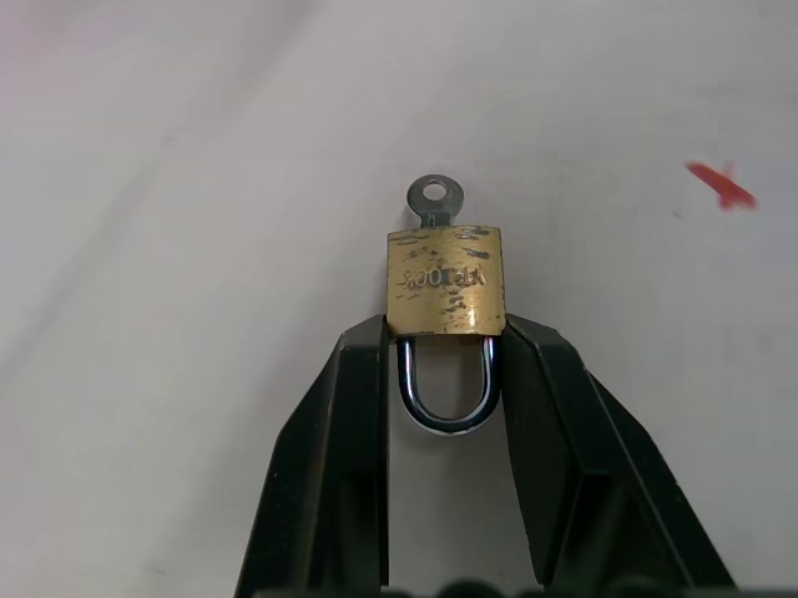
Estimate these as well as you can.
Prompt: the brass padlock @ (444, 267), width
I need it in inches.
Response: 0.9 inches.

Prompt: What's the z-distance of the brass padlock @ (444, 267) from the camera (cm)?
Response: 9.5 centimeters.

